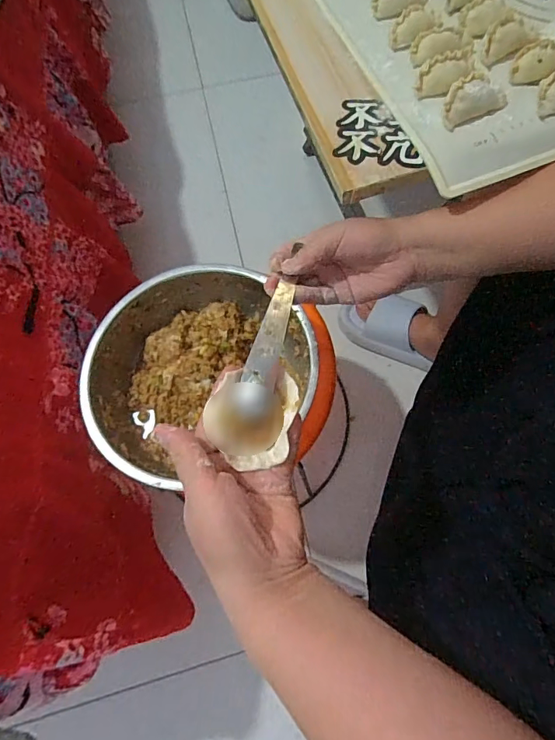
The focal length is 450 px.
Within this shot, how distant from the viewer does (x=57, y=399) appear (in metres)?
0.56

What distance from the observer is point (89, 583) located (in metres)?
0.52

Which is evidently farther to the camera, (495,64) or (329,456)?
(329,456)

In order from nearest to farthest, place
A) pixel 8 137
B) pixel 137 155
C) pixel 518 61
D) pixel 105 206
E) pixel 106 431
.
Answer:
1. pixel 518 61
2. pixel 106 431
3. pixel 8 137
4. pixel 105 206
5. pixel 137 155

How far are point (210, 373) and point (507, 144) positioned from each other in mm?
356

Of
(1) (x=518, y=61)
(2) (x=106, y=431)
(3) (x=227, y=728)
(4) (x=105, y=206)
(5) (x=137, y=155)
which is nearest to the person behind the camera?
(1) (x=518, y=61)

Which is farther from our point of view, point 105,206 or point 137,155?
point 137,155

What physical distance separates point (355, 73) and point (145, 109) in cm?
84.2

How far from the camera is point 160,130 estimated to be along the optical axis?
1039mm

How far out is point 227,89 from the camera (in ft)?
3.29

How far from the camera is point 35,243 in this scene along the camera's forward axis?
580 mm

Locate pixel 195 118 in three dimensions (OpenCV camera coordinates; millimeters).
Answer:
(-194, -607, 1042)

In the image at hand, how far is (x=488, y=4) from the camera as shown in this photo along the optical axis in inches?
14.03

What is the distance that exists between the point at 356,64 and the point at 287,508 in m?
0.38

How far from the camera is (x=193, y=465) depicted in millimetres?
291

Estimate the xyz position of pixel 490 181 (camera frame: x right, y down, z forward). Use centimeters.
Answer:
(17.1, -15.2, 33.2)

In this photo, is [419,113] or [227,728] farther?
[227,728]

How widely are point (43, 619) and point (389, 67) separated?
596mm

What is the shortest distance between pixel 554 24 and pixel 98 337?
53.9 cm

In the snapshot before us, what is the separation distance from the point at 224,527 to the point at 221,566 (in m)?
0.02

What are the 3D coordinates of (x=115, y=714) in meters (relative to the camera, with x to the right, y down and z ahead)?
(-0.218, 0.472, 0.714)

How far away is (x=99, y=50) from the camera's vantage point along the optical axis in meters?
0.98

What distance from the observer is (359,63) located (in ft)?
1.22
